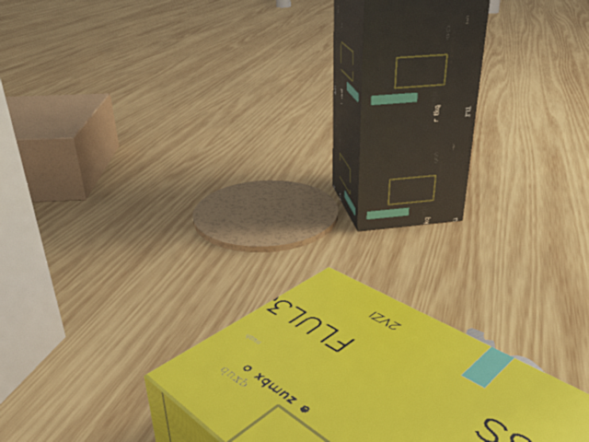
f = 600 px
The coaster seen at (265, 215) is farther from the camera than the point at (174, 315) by 3 inches.
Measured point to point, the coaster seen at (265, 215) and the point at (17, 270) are 6 inches apart.
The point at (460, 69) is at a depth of 13 inches.
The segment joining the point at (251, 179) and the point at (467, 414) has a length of 11 inches.
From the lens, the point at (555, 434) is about 7 inches away.
